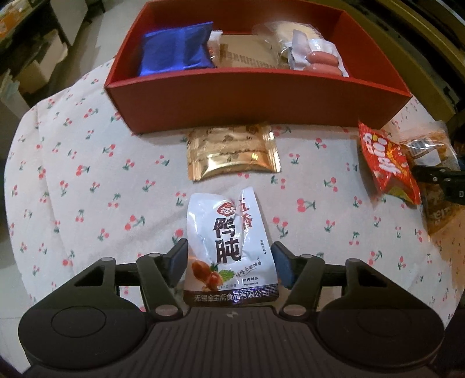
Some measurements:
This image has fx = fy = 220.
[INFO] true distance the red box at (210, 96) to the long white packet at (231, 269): 129 mm
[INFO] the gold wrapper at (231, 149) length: 79 mm
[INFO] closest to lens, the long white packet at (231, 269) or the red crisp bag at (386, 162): The long white packet
